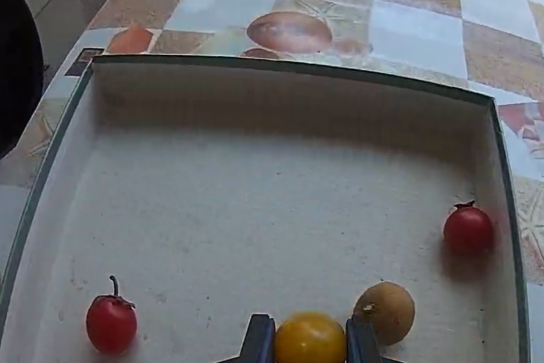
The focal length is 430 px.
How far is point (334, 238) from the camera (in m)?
0.194
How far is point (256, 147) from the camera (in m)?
0.211
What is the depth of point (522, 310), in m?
0.155
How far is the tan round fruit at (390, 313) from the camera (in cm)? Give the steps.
True span ≈ 2.4 cm
Edges: (368, 288), (407, 333)
Apparent span = √((407 − 368)² + (333 − 288)²) = 60 px
Distance = focal length × true span / apparent span = 430 × 2.4 / 60 = 17.2 cm
